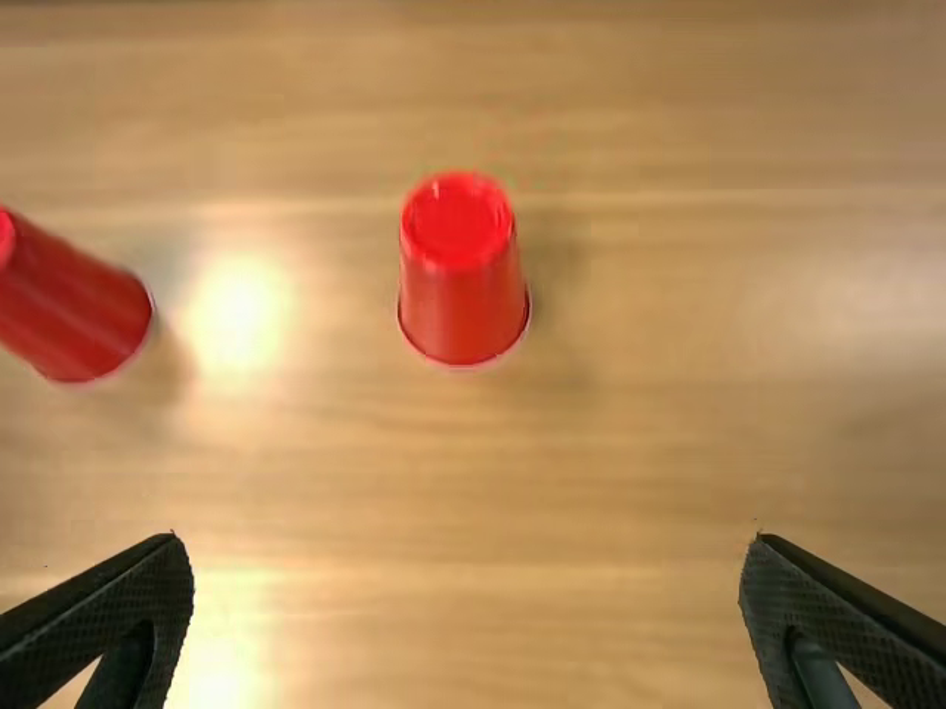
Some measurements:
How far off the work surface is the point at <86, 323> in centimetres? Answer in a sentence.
Relative to the work surface, the height of the point at <86, 323> is 4.6 centimeters.
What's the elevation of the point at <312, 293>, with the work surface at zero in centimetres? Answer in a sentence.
The point at <312, 293> is 0.0 centimeters above the work surface.
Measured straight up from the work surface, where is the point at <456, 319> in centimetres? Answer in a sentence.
The point at <456, 319> is 6.3 centimeters above the work surface.
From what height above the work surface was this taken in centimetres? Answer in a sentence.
The camera is 38.0 centimeters above the work surface.
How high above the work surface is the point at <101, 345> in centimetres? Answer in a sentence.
The point at <101, 345> is 2.4 centimeters above the work surface.
